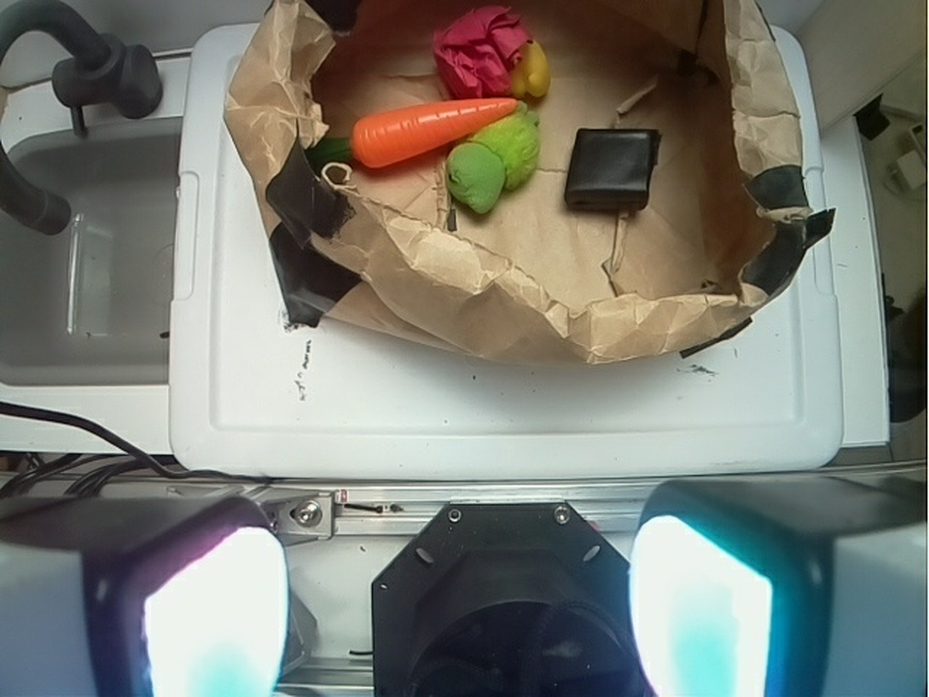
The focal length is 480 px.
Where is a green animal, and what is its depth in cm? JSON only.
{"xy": [498, 159], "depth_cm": 26.7}
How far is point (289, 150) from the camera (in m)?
0.192
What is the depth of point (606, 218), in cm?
28.1
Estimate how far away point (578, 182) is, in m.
0.266
